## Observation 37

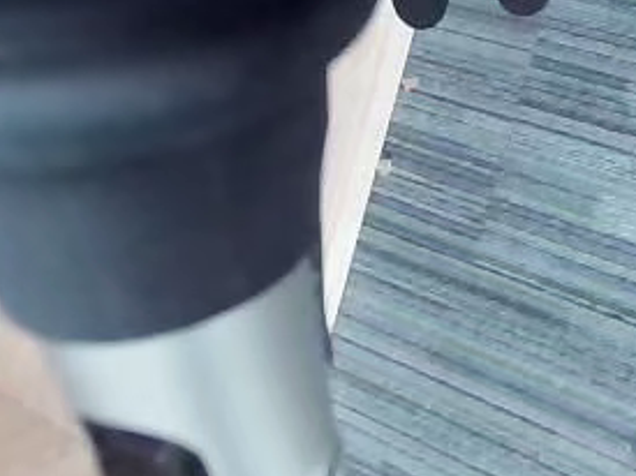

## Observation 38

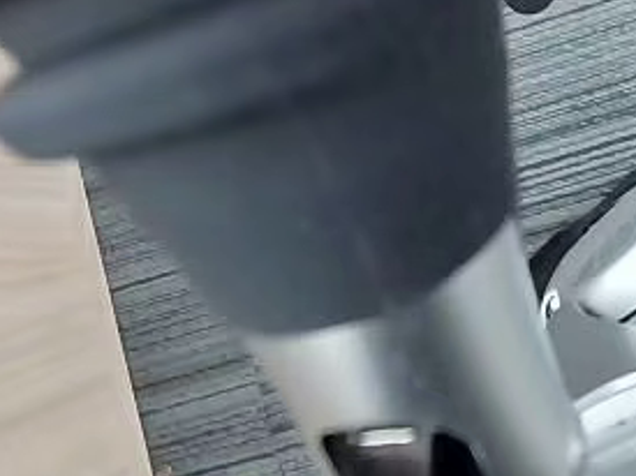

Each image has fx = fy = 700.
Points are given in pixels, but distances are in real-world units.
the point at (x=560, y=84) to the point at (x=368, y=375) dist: 55.4cm
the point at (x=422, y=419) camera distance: 6.8cm
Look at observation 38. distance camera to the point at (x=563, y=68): 55.9cm
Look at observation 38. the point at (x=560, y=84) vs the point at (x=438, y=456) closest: the point at (x=438, y=456)
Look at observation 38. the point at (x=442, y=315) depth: 6.2cm
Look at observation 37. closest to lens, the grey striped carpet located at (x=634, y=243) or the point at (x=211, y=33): the point at (x=211, y=33)
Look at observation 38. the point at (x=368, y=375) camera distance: 6.4cm
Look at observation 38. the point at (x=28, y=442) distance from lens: 57.5cm
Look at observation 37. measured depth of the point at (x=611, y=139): 57.2cm
